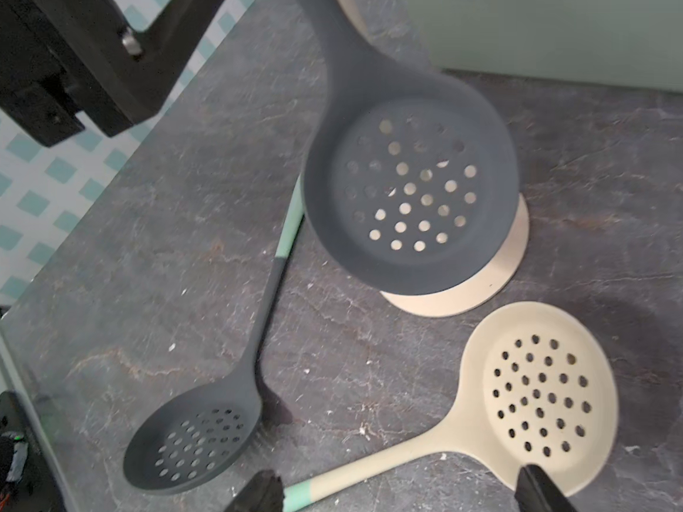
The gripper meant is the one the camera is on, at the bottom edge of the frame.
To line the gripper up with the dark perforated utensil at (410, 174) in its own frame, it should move 0.6 cm to the right and 4.1 cm up.
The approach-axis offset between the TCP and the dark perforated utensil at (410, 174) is 14.8 cm.
